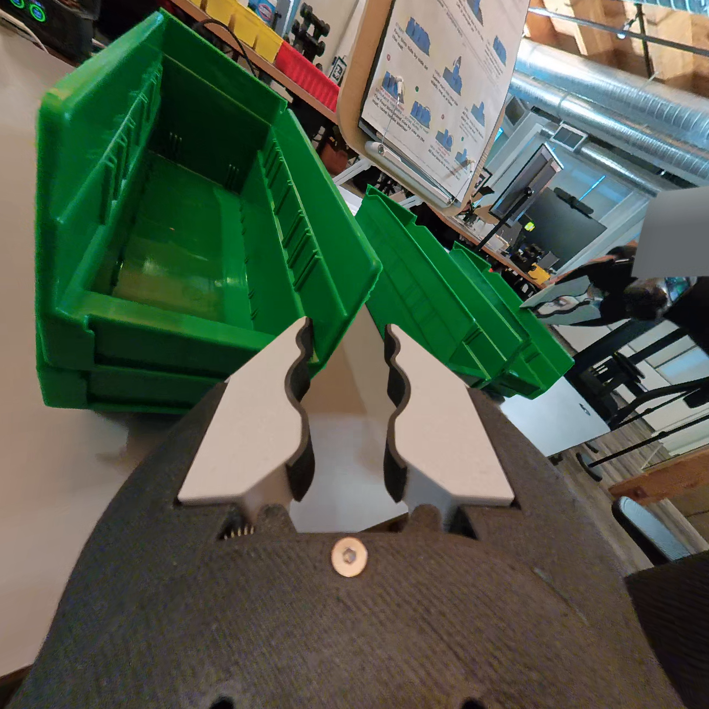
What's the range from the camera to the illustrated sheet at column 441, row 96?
18.9 in.
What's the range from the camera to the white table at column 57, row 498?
4.7 in.
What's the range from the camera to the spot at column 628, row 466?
125.9 in.
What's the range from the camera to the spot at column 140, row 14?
48.2 in.
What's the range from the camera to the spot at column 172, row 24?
9.2 in.
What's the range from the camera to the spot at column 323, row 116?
65.4 in.
